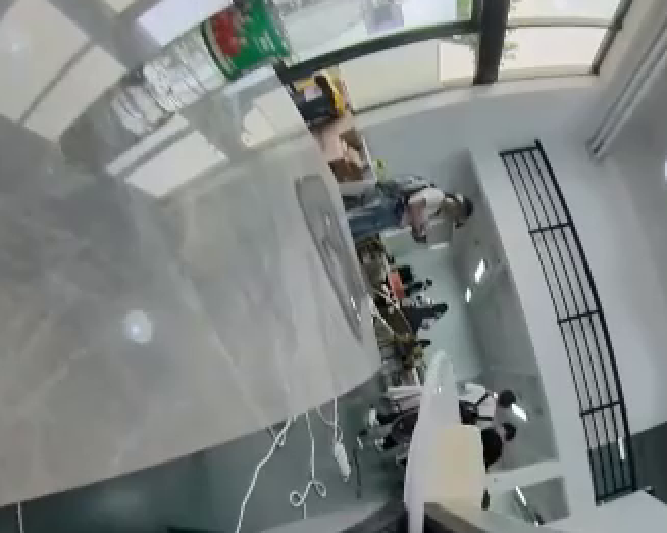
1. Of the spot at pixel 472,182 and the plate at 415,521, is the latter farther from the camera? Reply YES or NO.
NO.
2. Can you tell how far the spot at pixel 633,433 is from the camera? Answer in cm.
Approximately 290.4 centimeters.
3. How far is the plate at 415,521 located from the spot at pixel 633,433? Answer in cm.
Approximately 593.1 centimeters.
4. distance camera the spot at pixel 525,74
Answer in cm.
Approximately 378.6 centimeters.
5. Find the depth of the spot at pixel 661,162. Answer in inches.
Approximately 126.7 inches.
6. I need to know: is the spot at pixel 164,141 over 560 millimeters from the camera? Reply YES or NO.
NO.
